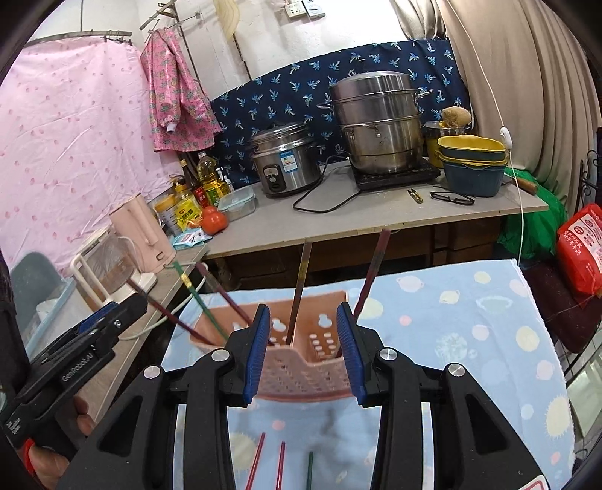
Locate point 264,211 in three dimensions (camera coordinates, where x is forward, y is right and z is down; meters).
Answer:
(0.831, -0.138, -0.153)

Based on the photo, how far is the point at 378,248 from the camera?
0.21 meters

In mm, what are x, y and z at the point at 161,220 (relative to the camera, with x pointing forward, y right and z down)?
(839, -588, -136)

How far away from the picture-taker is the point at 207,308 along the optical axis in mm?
284

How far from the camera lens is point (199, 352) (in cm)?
41.0

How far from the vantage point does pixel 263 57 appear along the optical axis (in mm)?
841

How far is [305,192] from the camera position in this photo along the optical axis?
0.86m

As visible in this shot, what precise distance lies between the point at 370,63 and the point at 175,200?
1.01 meters

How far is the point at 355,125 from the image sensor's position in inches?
23.78

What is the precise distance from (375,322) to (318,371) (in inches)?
6.50

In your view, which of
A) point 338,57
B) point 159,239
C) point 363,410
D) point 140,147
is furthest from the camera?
point 140,147

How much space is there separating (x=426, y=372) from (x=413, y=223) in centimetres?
51.2

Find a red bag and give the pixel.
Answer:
(581, 252)

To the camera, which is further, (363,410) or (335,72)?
(335,72)

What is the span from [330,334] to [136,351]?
0.43 meters

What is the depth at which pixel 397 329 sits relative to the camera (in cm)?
33.1

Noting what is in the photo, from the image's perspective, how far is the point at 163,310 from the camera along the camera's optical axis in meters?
0.23

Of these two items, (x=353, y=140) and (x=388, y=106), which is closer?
(x=388, y=106)
